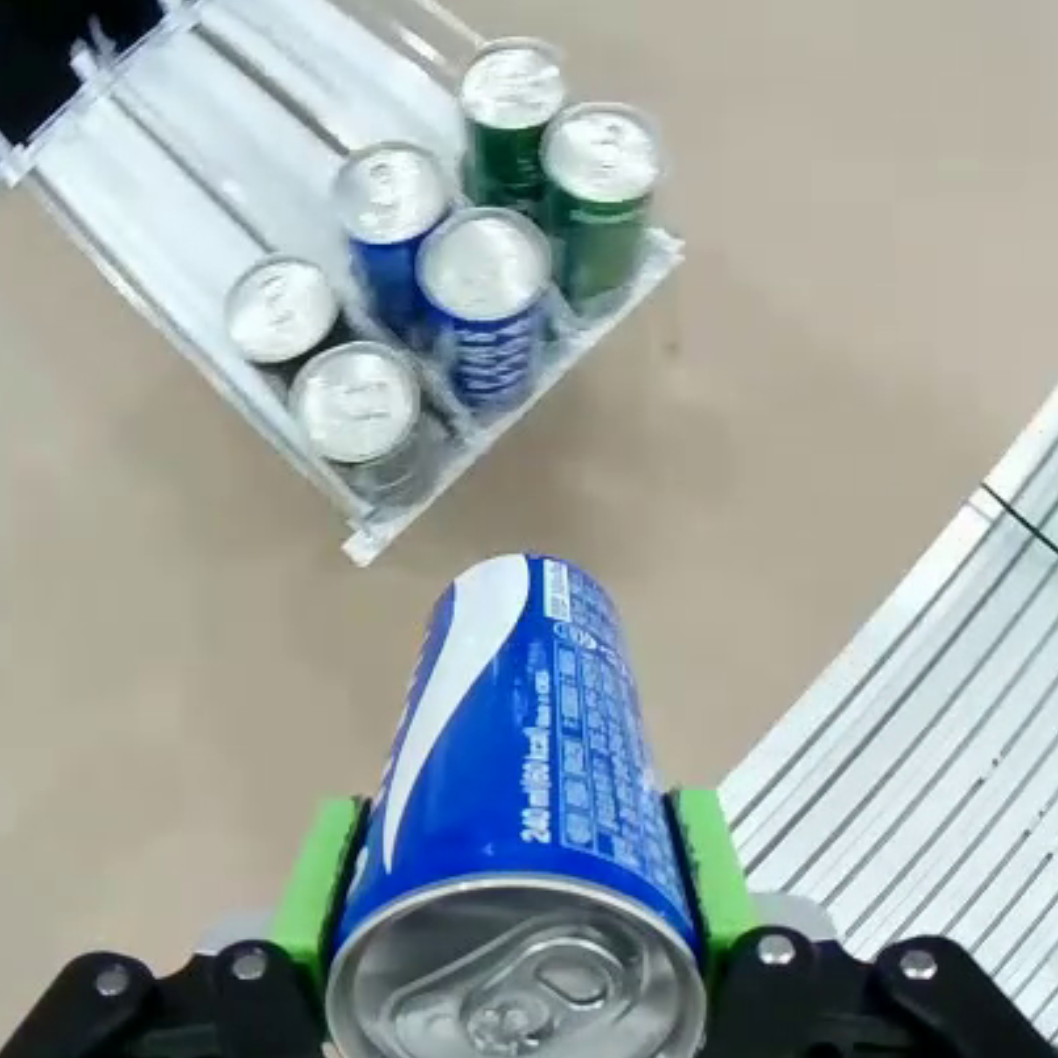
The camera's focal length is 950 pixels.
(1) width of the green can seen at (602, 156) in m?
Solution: It measures about 0.047 meters.
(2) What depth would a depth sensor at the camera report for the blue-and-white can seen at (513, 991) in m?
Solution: About 0.108 meters.
